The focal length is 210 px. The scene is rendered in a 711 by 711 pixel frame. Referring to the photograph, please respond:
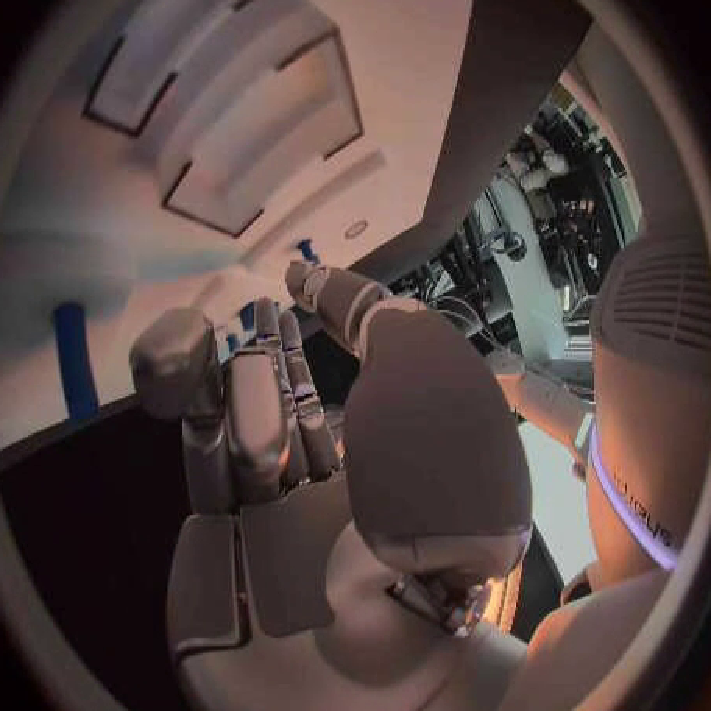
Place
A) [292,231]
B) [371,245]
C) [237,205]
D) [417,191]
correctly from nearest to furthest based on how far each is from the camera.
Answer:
1. [237,205]
2. [292,231]
3. [417,191]
4. [371,245]

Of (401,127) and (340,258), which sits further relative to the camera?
(340,258)

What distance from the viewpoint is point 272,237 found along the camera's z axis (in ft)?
0.405

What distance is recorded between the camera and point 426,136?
0.105 m

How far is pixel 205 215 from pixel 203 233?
3.7 centimetres

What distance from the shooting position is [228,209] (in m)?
0.064

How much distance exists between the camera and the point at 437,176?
162 millimetres

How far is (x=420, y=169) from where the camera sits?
13.9 centimetres

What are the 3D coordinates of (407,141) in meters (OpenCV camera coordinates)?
(0.034, -0.109, 0.103)

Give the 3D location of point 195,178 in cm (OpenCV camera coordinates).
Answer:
(-4.9, -4.4, 4.3)

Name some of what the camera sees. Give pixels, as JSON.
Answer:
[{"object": "board", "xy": [72, 217]}]

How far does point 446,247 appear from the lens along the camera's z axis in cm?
54.9

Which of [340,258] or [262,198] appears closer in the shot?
[262,198]

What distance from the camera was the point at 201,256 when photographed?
97mm

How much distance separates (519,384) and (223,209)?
578 mm

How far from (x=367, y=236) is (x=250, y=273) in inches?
4.93

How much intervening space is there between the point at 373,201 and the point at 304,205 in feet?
0.212

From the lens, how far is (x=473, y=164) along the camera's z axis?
0.535 ft
